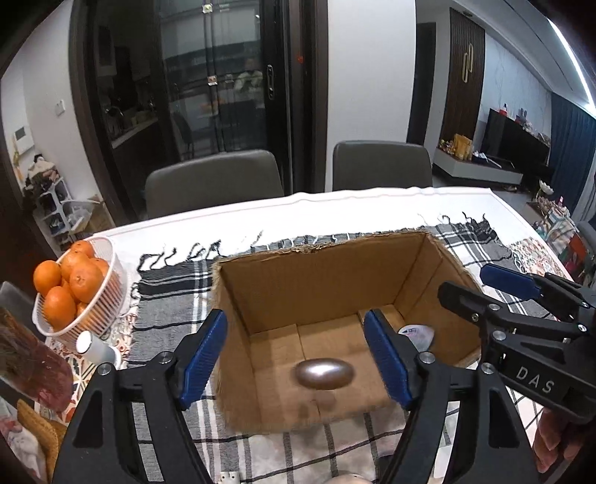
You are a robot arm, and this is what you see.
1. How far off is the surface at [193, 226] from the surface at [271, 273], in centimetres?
My estimate is 35.6 centimetres.
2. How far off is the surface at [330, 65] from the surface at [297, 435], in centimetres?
My estimate is 145.7 centimetres.
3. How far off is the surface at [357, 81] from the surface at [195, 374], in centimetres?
My estimate is 146.2 centimetres.
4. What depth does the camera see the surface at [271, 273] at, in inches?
Maybe 8.7 inches.
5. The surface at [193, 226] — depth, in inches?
The depth is 19.4 inches.
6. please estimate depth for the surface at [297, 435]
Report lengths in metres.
0.204 metres, roughly.
